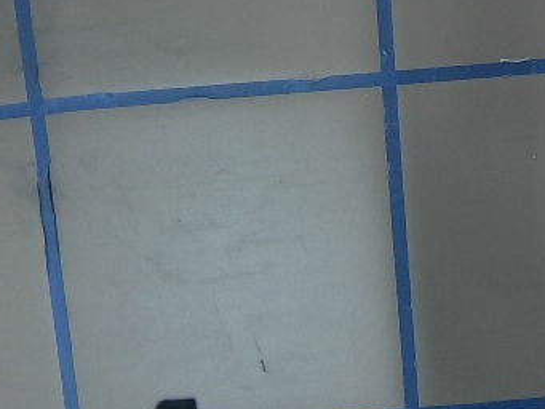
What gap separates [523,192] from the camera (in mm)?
491

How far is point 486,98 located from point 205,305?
242 millimetres

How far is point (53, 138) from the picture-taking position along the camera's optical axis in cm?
52.4

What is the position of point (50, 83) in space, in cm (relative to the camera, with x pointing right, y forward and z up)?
(-14.9, 51.8, 8.2)

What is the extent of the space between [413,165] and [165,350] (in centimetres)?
21.7

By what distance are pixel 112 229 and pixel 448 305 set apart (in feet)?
0.783

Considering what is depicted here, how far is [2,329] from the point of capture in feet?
1.818

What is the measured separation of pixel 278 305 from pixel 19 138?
21.1cm

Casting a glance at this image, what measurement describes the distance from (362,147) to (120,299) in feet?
0.654

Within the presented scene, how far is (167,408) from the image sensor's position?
148 millimetres

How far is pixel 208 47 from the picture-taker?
50.0 centimetres

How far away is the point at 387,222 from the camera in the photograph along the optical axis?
0.507 metres

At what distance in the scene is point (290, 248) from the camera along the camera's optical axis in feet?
1.702

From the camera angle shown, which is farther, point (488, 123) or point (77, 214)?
point (77, 214)

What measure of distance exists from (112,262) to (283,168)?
13.6 cm

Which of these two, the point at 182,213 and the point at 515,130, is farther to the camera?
the point at 182,213

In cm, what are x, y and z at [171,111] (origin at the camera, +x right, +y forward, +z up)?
(-6.8, 51.1, 6.4)

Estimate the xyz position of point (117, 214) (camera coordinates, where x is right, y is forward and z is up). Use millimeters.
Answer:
(-106, 529, -6)

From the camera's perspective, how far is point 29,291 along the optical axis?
1.793 ft

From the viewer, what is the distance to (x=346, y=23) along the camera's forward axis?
0.486 m
